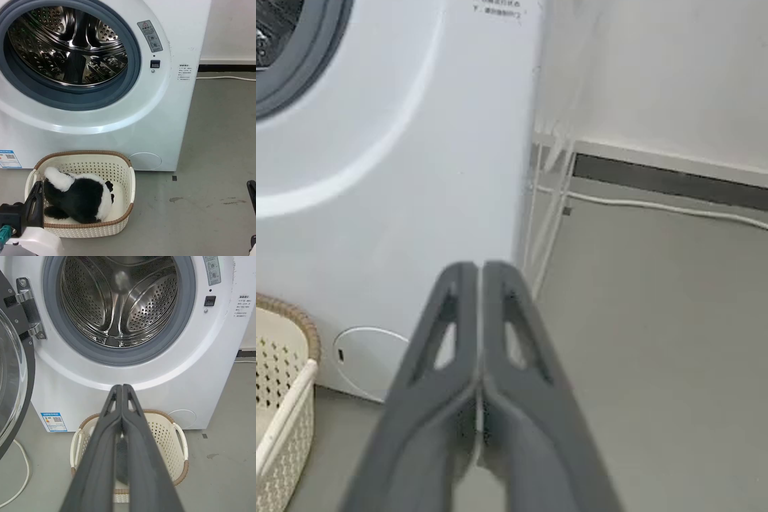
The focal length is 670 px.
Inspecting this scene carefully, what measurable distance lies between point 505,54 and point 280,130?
0.21 m

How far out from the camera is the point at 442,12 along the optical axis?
0.42 m

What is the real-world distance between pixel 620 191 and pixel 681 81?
0.19 m

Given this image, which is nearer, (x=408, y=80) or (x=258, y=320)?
(x=408, y=80)

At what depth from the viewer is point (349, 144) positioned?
1.640 feet

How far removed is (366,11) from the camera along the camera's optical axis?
0.43m

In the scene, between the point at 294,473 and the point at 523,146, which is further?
the point at 294,473

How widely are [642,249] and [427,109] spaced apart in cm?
57.2

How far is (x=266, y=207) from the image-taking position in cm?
54.7

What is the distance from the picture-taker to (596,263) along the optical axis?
0.93 metres

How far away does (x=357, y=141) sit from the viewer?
1.631 feet

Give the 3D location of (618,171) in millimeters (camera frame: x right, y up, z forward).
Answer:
(163, 133, 1045)

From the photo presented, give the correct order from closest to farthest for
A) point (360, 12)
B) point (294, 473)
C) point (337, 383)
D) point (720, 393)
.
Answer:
point (360, 12)
point (294, 473)
point (337, 383)
point (720, 393)

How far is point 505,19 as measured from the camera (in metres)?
0.40

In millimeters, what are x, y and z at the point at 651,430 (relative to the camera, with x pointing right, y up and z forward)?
(146, -186, 724)

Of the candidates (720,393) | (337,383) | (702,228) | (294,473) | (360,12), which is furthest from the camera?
(702,228)

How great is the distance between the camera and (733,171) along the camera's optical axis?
1.00 meters

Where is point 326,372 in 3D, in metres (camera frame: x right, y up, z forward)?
(-0.189, -0.117, 0.658)

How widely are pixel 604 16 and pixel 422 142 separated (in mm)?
544

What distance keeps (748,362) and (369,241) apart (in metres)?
0.50

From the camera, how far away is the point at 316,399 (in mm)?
698

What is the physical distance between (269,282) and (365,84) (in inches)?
9.03
